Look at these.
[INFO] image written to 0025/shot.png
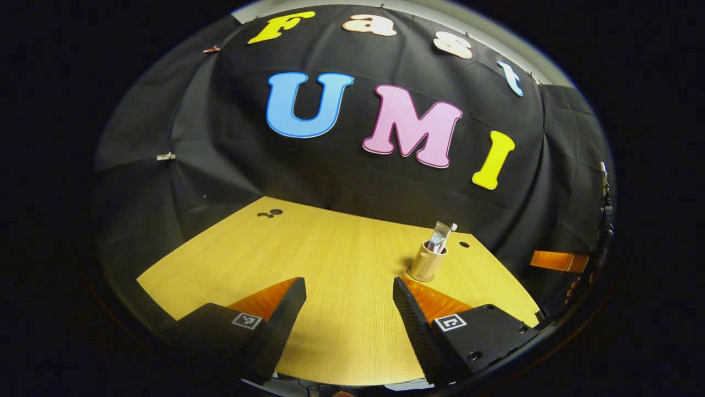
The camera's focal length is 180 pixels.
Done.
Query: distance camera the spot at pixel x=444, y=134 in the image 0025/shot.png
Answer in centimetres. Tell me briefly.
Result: Roughly 56.5 cm from the viewpoint.
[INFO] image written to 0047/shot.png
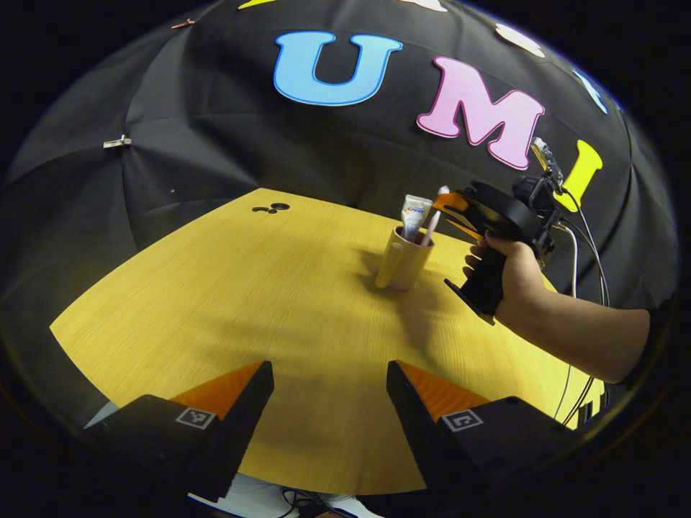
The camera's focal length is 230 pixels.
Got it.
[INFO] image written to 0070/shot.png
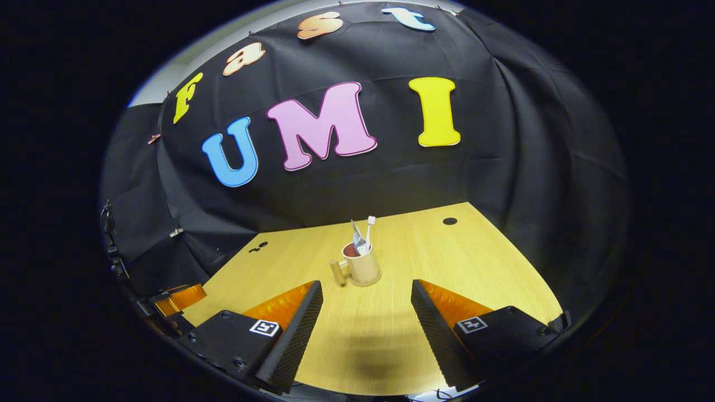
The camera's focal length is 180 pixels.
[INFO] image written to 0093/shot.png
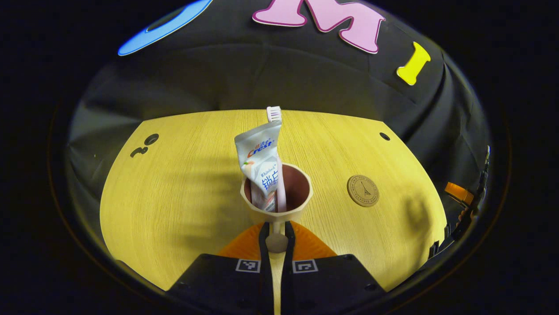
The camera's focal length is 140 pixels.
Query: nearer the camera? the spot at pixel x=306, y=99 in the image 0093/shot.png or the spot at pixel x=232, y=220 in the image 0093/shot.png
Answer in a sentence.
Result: That would be the spot at pixel x=232, y=220 in the image 0093/shot.png.
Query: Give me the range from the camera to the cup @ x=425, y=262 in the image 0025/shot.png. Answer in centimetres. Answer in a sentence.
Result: The camera is 42.7 cm from the cup @ x=425, y=262 in the image 0025/shot.png.
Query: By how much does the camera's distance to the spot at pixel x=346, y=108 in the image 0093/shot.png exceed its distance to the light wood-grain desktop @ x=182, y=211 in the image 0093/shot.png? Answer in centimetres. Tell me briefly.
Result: 28.6 cm more distance.
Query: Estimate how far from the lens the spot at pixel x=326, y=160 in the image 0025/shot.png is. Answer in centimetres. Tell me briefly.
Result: 65.8 cm from the camera.
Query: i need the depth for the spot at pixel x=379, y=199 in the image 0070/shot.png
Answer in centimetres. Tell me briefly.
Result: Maybe 73.2 cm.
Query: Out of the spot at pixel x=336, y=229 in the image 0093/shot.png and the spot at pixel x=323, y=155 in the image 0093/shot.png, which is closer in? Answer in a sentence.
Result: That would be the spot at pixel x=336, y=229 in the image 0093/shot.png.
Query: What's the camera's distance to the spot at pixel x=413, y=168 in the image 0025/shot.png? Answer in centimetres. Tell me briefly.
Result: Estimated at 65.0 cm.
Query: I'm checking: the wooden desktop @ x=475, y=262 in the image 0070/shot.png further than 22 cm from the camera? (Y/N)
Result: Y
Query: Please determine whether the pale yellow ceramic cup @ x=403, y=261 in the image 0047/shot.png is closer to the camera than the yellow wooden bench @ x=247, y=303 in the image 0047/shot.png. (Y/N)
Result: N
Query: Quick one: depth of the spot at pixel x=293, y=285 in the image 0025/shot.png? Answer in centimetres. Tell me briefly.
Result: Roughly 12.0 cm from the viewpoint.
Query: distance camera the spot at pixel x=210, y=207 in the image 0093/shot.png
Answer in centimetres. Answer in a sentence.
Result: Its depth is about 21.6 cm.
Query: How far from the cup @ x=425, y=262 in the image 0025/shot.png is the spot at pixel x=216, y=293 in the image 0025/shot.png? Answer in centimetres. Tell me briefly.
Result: ~51.8 cm
